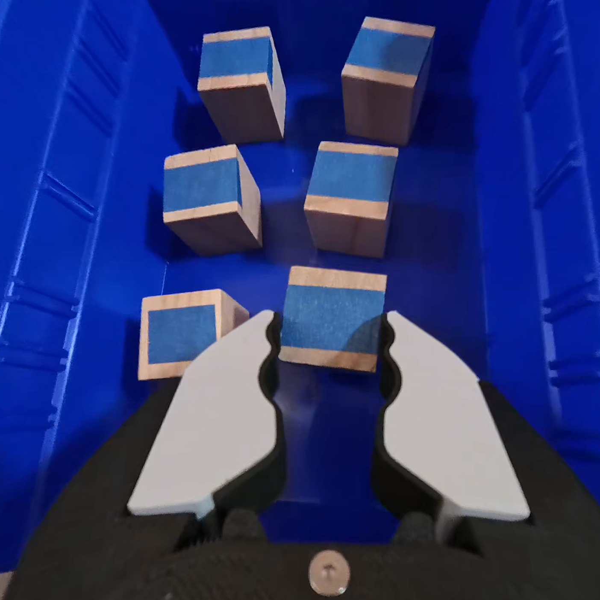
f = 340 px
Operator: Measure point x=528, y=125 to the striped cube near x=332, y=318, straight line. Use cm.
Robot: 11.7 cm
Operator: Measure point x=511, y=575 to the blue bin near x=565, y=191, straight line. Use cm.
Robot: 12.3 cm
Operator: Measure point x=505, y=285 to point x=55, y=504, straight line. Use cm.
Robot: 17.2 cm
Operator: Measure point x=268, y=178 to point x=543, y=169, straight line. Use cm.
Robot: 14.9 cm
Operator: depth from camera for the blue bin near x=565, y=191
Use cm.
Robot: 11.7 cm
